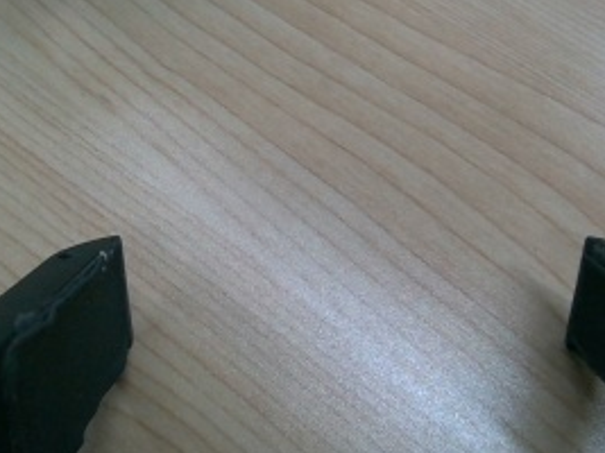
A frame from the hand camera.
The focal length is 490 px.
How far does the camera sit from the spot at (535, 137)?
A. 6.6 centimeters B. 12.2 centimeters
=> B
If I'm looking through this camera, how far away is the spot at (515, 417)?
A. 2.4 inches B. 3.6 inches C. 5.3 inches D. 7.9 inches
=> B
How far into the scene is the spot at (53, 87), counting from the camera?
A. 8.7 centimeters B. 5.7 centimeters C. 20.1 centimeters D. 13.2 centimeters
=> D
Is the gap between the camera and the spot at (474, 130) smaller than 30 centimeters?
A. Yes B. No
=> A
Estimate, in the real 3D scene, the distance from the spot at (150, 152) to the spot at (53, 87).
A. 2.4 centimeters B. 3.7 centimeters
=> B
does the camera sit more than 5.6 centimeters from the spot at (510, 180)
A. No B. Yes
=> B
